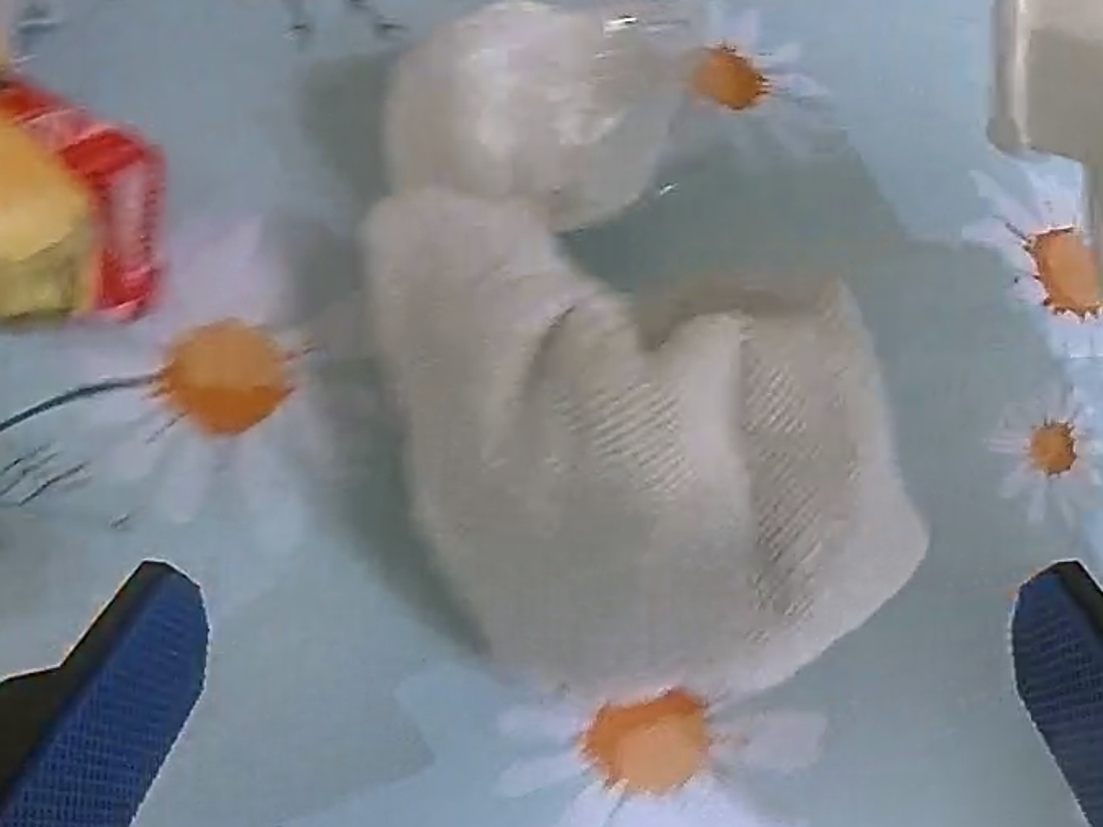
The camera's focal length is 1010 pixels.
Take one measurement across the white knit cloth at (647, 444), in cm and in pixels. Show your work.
True span: about 12.0 cm
Edge pixels: (519, 4), (720, 695)
Span in the image = sqrt((720 - 519)^2 + (695 - 4)^2) = 720 px
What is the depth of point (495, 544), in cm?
14.6
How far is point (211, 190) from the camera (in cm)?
18.5
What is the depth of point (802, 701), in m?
0.18
